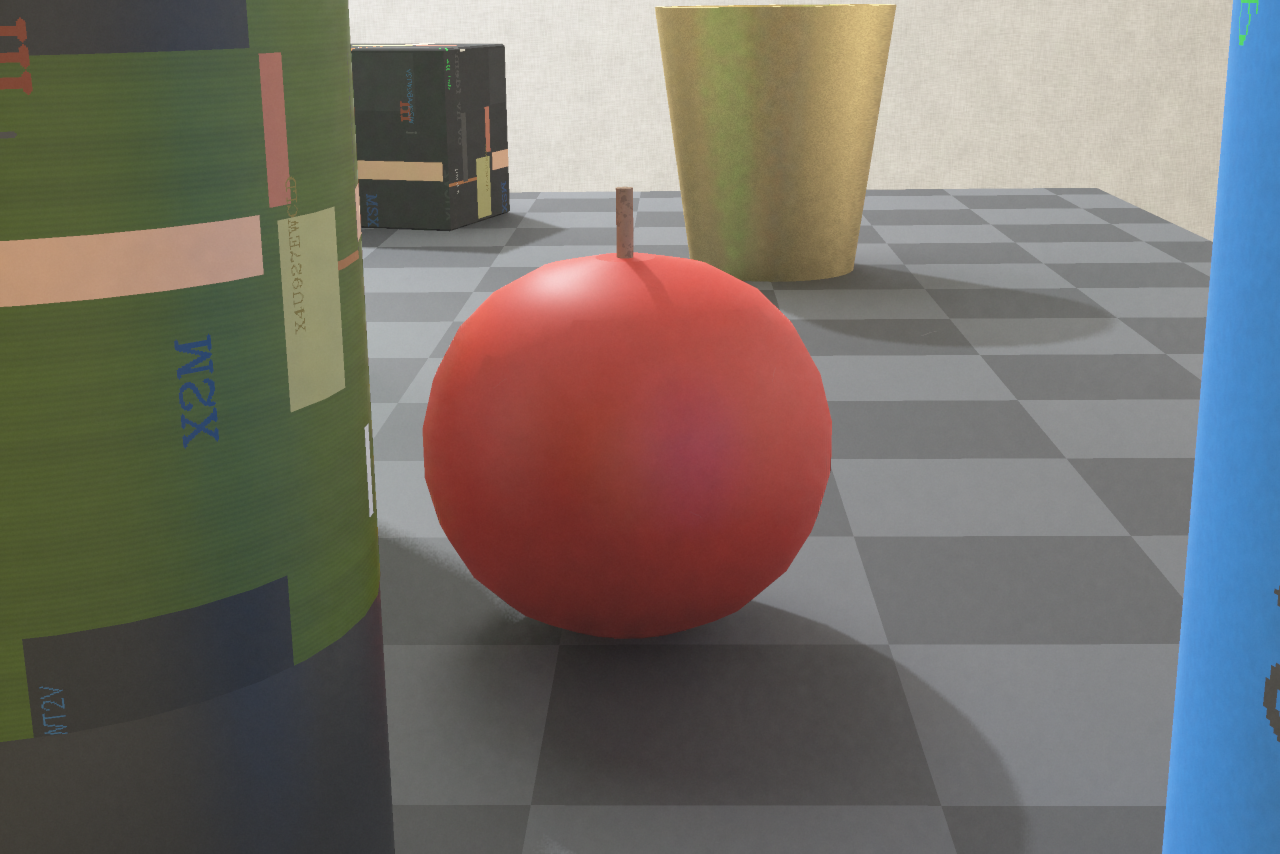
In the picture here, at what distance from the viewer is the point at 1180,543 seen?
281 millimetres

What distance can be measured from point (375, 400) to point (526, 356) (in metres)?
0.175

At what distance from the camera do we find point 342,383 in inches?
5.41

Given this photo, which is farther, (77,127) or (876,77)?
(876,77)

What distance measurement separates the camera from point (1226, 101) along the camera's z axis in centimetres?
11.4

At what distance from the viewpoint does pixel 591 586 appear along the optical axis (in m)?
0.220

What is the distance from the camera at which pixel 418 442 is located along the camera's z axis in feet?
1.147

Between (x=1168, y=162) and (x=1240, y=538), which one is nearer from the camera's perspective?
(x=1240, y=538)

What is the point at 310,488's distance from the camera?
134mm

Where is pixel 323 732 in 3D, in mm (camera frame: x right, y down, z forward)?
(-27, 26, 139)

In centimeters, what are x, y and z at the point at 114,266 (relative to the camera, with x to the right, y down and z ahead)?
(-3.8, -1.2, 11.6)

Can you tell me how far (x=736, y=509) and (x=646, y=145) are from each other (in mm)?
2858

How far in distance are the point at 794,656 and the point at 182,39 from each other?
0.145 meters

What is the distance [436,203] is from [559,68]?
2349mm

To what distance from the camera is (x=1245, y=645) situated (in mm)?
108

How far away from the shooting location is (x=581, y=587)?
22.1 centimetres

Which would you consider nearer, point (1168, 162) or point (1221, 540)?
point (1221, 540)
